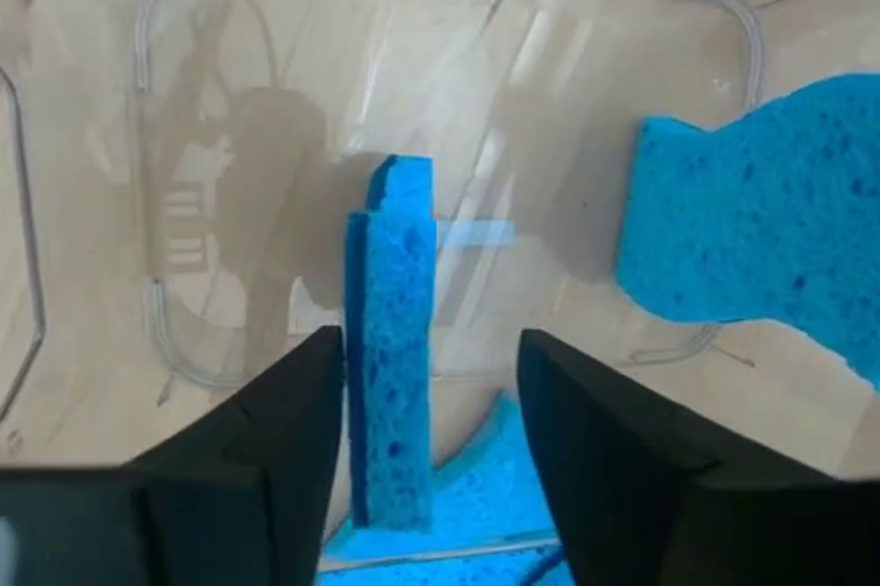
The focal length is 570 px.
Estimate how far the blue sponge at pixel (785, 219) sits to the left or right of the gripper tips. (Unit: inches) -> 4 right
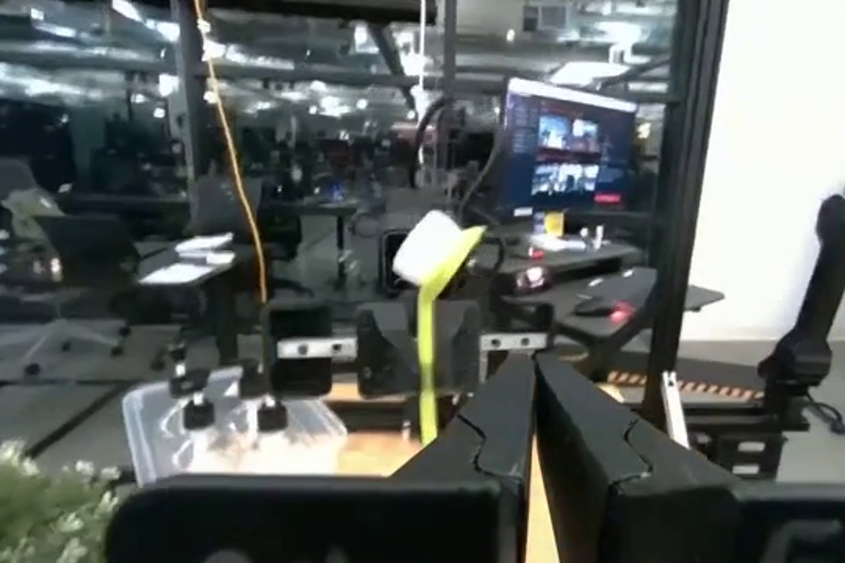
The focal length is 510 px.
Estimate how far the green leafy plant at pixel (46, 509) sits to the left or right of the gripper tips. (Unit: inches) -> 13 left
